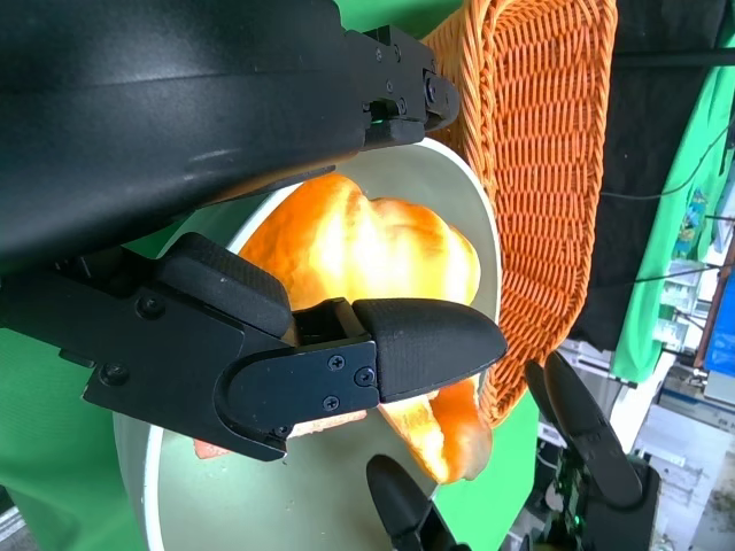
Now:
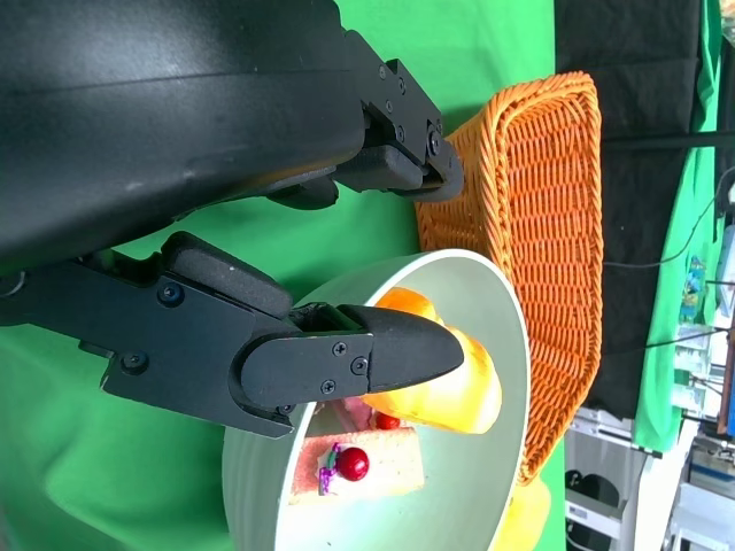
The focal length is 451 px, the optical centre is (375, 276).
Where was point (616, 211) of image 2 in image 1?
[621, 137]
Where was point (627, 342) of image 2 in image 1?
[616, 276]
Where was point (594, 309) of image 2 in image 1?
[585, 244]
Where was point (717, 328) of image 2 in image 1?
[709, 265]
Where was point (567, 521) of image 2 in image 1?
[540, 441]
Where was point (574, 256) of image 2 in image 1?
[569, 185]
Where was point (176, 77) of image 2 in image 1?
on the gripper
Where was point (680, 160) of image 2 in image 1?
[699, 80]
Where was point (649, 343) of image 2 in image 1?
[638, 278]
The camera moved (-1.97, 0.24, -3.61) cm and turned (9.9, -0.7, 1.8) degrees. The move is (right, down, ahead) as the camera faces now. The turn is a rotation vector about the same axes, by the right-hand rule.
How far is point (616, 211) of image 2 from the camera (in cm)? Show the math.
In image 1: (621, 137)
Lens distortion: small
Corrected for the turn = (621, 137) rotated by (-9.9, 0.7, -1.8) degrees = (615, 211)
Disparity in x = 615 − 616 = -1 px, too small to triangulate
Depth by eye ≈ 84.8 cm
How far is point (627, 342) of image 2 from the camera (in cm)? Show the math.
In image 1: (616, 276)
Lens distortion: small
Corrected for the turn = (616, 276) rotated by (-9.9, 0.7, -1.8) degrees = (628, 347)
Disparity in y = 347 − 342 = 5 px, too small to triangulate
Depth by eye ≈ 92.9 cm
